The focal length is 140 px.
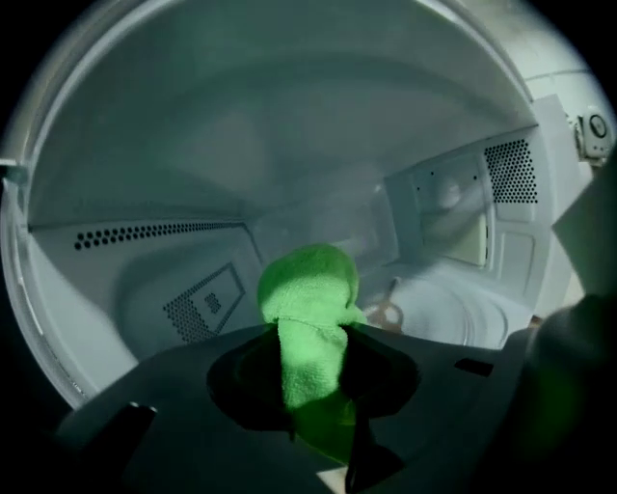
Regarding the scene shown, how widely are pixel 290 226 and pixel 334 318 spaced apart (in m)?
0.201

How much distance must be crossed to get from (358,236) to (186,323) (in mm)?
279

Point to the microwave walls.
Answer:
(241, 145)

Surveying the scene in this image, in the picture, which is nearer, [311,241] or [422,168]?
[422,168]

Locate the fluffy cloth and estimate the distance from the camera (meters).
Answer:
(307, 317), 0.070 meters

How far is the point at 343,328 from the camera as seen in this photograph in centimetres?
7.7

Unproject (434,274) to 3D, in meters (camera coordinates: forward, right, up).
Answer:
(0.195, 0.203, -0.043)

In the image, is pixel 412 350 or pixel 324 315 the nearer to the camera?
pixel 412 350

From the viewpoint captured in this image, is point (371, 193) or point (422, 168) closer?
point (422, 168)

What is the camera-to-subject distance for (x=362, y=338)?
64 millimetres

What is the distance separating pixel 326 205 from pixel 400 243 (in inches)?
6.83

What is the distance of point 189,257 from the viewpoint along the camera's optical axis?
0.118m

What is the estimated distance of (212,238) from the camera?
16.0cm

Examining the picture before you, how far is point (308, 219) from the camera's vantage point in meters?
0.255

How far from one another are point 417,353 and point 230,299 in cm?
19.3

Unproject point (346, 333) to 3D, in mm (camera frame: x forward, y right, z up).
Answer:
(75, 21, -49)

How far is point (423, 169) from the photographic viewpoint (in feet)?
0.534

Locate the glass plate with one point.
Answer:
(464,314)

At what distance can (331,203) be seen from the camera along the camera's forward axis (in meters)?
0.254

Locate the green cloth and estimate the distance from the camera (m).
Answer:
(307,288), 0.077 m

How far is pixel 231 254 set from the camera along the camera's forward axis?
0.198 metres
